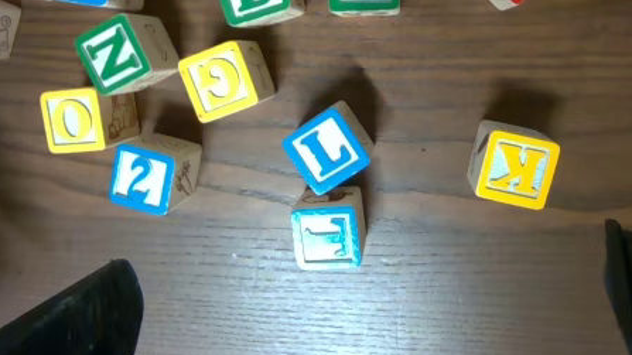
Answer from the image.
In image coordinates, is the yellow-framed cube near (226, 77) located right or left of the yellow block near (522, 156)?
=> left
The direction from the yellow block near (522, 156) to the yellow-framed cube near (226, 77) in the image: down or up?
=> up
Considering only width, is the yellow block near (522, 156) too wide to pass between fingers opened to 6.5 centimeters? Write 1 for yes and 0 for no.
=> 0
